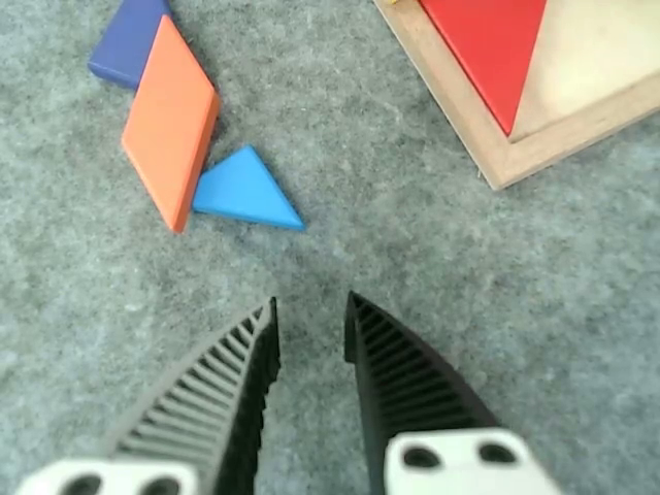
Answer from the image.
Tell me how far into the scene the blue triangle at column 244, row 189 sits, measured from the camera. Give it in m. Leave out the unit. 0.150
Tell me how far into the scene the orange parallelogram at column 170, row 120 sits, measured from the camera. Give it in m. Leave out the unit. 0.147
Tell me how far into the scene the spot at pixel column 429, row 387 sits, measured from the camera. Give it in m. Leave out the unit. 0.092
